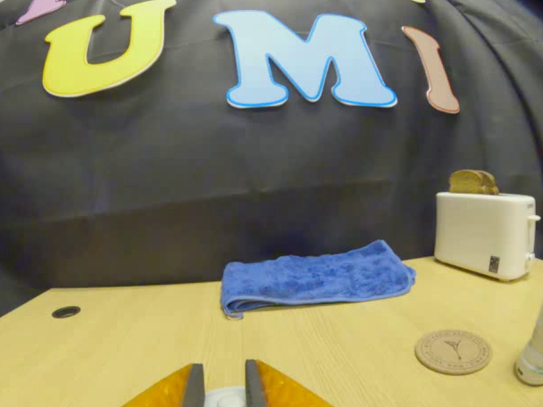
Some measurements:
When you look at this picture and think about how far things are from the camera, which would you say is nearer, the point at (426,317) or the point at (164,118)? The point at (426,317) is nearer the lens.
The point at (314,170) is how far from the camera? I need it in inches. The depth is 22.9 inches.
The point at (315,182) is how far from the camera? I need it in inches. I'd estimate 22.9 inches.
Camera distance of the point at (58,190)? I need it in inches. Roughly 19.6 inches.
Along the viewing direction, how far away is the point at (73,171)? I need it in inches. Looks like 19.9 inches.
What's the z-distance of the point at (221,186) from the camera? I need it in inches. About 21.9 inches.
